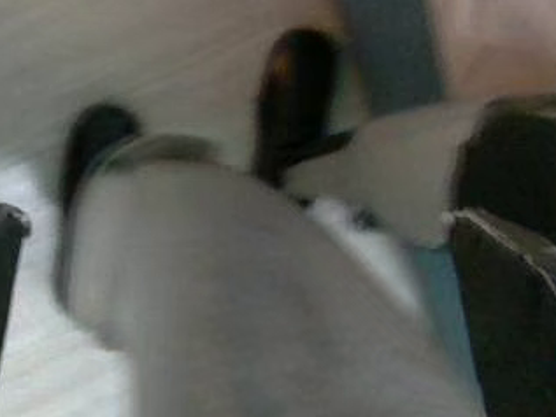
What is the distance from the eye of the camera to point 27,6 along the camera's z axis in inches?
22.06

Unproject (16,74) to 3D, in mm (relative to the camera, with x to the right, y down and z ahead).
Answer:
(-220, -112, 576)

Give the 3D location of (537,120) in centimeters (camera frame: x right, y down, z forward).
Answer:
(11.0, -3.9, 31.8)

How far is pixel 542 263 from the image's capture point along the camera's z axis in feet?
0.306

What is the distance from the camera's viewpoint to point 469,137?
359 mm

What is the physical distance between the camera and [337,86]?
66.9cm

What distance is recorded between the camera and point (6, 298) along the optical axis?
0.100 metres

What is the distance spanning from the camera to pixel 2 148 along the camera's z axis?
0.587 m

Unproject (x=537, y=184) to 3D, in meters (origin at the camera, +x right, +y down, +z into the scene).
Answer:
(0.108, -0.011, 0.314)

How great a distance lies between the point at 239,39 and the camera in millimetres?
608

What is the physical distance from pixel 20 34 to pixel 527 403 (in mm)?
556

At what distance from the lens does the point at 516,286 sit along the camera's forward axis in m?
0.096

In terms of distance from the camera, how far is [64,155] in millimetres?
598
